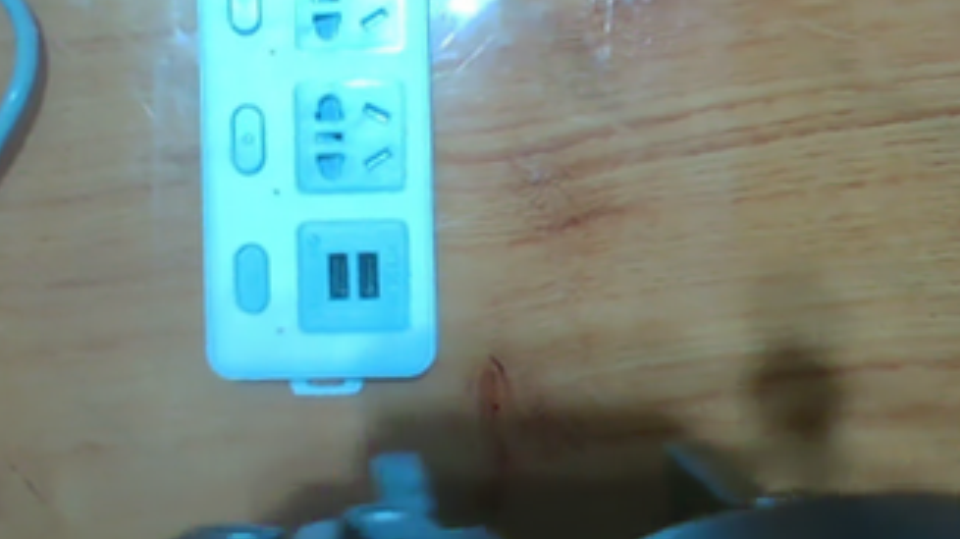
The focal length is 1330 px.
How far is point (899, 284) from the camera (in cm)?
42.2
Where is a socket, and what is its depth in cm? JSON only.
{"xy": [351, 154], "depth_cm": 39.7}
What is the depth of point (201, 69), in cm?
40.0
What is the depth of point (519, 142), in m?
0.427
